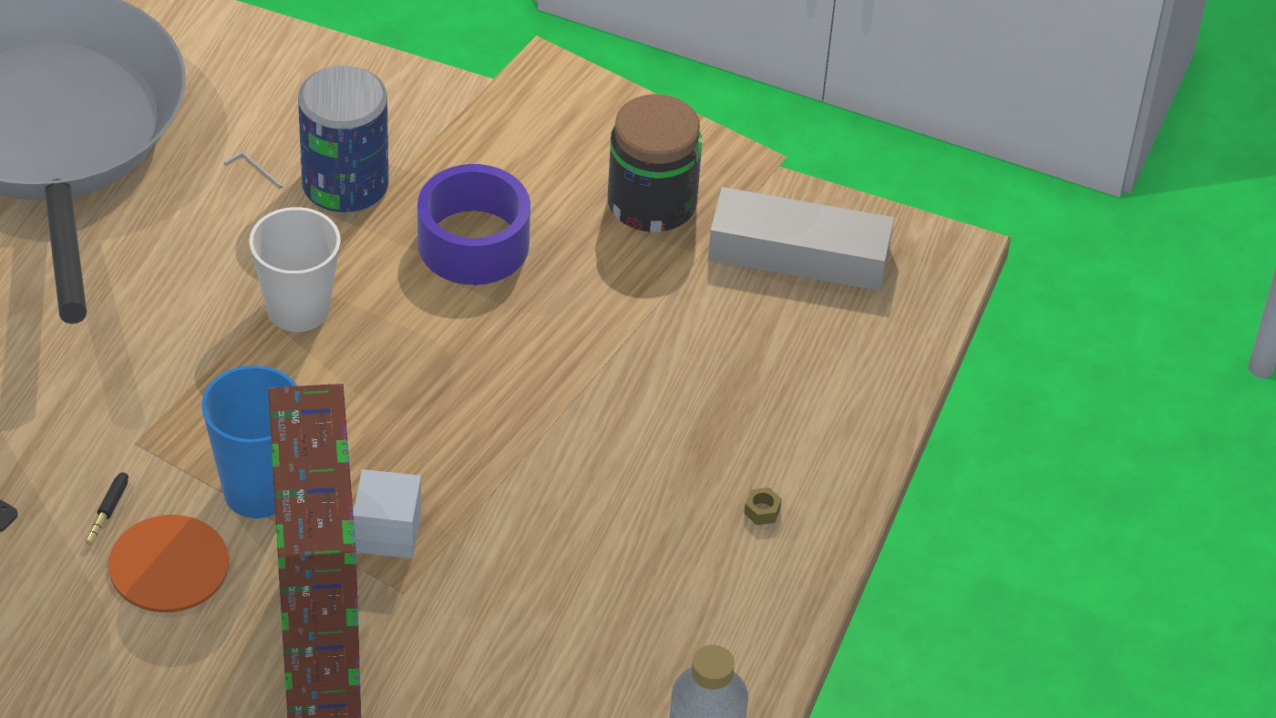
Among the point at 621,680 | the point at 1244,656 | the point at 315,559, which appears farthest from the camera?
the point at 1244,656

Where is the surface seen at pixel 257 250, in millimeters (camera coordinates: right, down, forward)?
(-310, -89, 2726)

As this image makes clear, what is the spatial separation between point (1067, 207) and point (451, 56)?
0.742 metres

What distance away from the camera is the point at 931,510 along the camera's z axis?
3.524m

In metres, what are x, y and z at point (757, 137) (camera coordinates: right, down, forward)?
(0.139, -0.257, 3.874)

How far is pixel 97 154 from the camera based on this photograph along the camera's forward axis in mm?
2876

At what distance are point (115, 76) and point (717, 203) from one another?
551 mm

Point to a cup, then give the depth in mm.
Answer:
[243, 436], 2635 mm

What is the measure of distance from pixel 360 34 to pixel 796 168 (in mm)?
547

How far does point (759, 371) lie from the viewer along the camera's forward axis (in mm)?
2754

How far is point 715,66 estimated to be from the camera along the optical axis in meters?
3.947

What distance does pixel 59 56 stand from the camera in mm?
2951

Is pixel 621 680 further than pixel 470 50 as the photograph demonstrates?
No

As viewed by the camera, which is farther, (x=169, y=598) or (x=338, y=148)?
(x=338, y=148)

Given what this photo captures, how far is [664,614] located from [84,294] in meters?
0.538

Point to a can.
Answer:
(344, 138)

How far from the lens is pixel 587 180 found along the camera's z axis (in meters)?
2.886

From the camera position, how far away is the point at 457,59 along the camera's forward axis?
154.94 inches

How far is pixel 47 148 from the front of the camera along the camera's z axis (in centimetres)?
287.8
